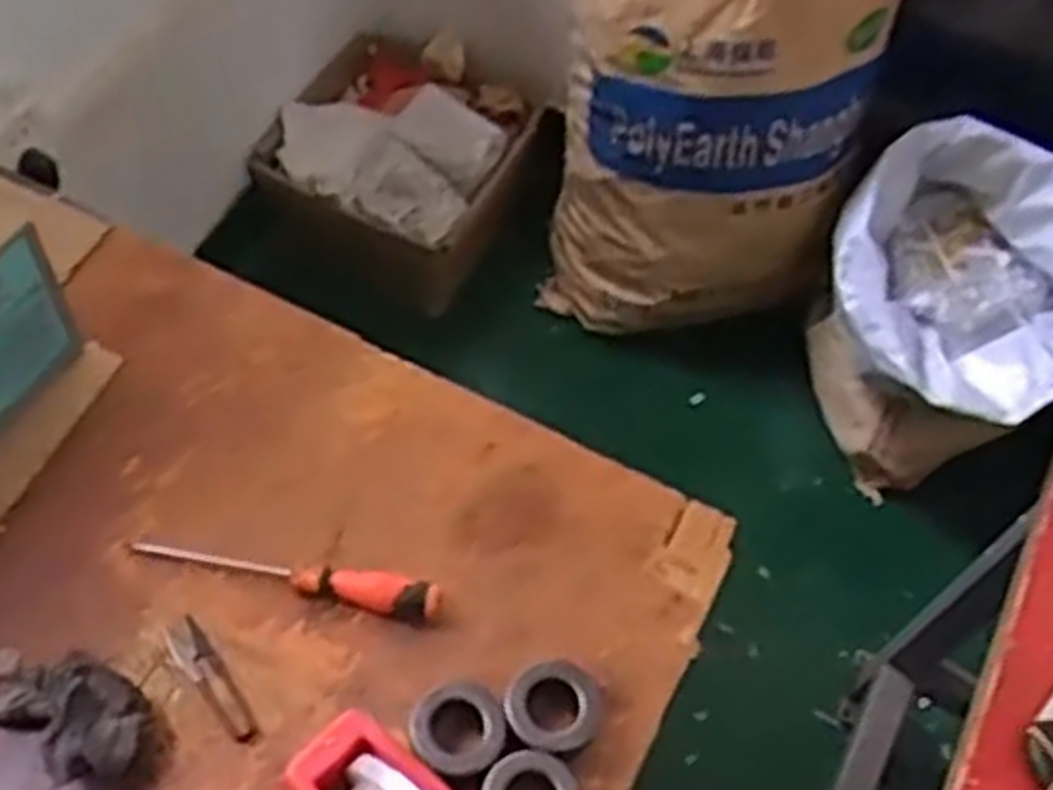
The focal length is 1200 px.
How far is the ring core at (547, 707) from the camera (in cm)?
79.1
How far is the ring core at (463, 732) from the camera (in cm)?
77.9
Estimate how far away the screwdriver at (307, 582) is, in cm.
83.8
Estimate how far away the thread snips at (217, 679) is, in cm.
81.2
